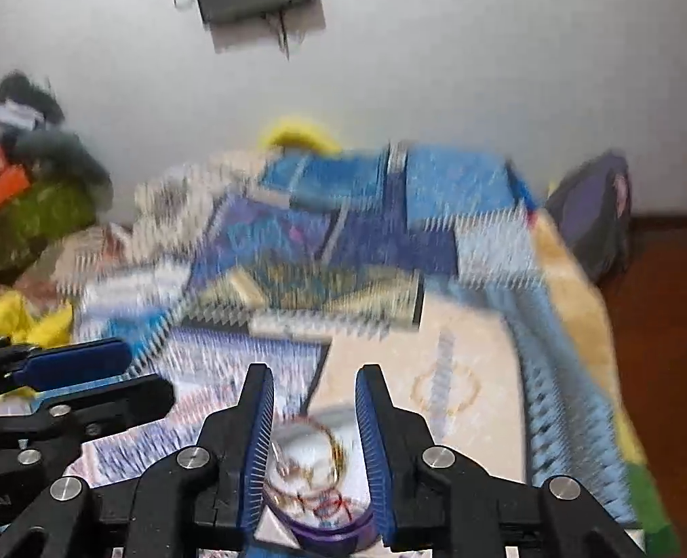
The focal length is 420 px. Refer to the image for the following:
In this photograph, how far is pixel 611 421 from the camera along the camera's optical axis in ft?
0.881

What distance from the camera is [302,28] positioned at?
1.251 meters

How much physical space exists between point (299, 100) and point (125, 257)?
0.945 m

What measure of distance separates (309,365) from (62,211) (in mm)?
1691

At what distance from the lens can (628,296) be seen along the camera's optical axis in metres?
1.182

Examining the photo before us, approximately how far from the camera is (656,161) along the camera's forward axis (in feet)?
4.260

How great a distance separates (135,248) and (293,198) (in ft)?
1.055

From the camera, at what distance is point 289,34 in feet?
4.160

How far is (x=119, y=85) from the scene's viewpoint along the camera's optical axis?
141.5cm

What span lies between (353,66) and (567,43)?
0.773 metres

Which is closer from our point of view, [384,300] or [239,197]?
[384,300]

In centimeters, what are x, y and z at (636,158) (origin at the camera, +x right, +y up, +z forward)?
(117.3, 46.4, 131.6)

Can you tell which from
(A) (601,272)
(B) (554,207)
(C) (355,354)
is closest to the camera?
(C) (355,354)

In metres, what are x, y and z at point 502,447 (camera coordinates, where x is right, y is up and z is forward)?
(0.110, -0.113, 0.254)

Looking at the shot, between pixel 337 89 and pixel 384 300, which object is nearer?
pixel 384 300

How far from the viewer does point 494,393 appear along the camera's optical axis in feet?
0.973

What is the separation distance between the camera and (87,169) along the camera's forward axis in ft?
5.110

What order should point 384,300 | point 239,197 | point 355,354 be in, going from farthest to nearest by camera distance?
point 239,197, point 384,300, point 355,354

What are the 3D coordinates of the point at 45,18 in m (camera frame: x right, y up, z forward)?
(-1.287, 1.164, 1.228)

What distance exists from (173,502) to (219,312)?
14.68 inches

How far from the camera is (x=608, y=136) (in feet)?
4.244

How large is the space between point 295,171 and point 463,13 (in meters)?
0.871

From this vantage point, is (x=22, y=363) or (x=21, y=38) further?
(x=21, y=38)
